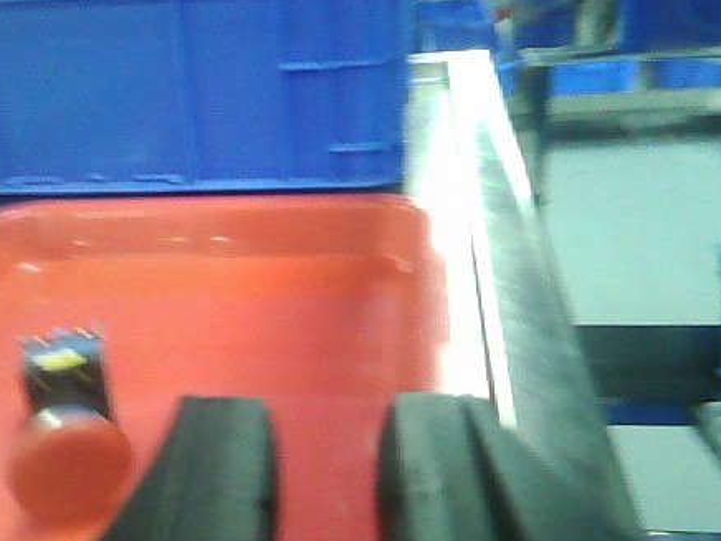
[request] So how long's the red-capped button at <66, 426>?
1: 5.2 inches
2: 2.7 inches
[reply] 2
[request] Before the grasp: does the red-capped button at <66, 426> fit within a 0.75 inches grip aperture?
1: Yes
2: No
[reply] 2
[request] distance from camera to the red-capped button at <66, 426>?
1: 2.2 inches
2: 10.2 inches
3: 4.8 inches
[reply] 2
